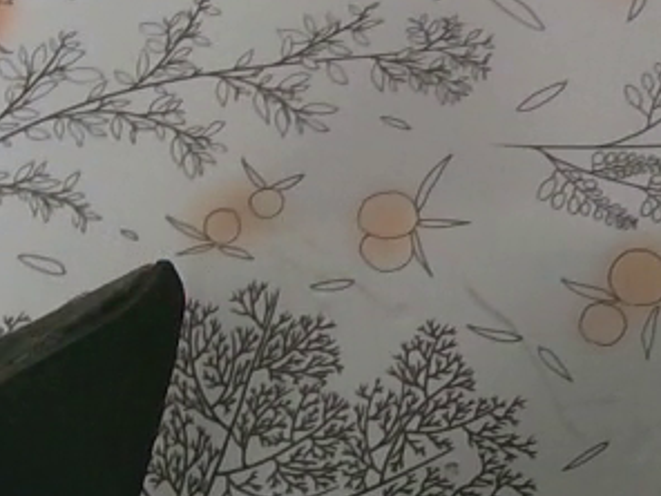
<question>Can you tell how far the spot at pixel [362, 313] is from the camera, in cm?</question>
<answer>16.1 centimetres</answer>
<question>Compute the depth of the spot at pixel [525, 327] in camera coordinates. In cm, please.</question>
<answer>15.7 centimetres</answer>
<question>How far is the spot at pixel [581, 376] from where the picture was taken, in cm?</question>
<answer>15.5 centimetres</answer>
<question>Give me the direct distance from the spot at pixel [362, 313] to the spot at pixel [581, 376]. In cm, please.</question>
<answer>4.1 centimetres</answer>
<question>Tell me the distance from the camera to the spot at pixel [378, 369]. In cm, please.</question>
<answer>16.0 centimetres</answer>
<question>Distance between the spot at pixel [39, 126] and the spot at pixel [525, 327] please
In cm, please.</question>
<answer>9.8 centimetres</answer>
<question>What depth would a depth sensor at the camera report for the spot at pixel [79, 81], in cm?</question>
<answer>17.3 centimetres</answer>
<question>Estimate the real-world distance between the spot at pixel [378, 369] and the spot at pixel [79, 81]. In cm, please.</question>
<answer>7.9 centimetres</answer>
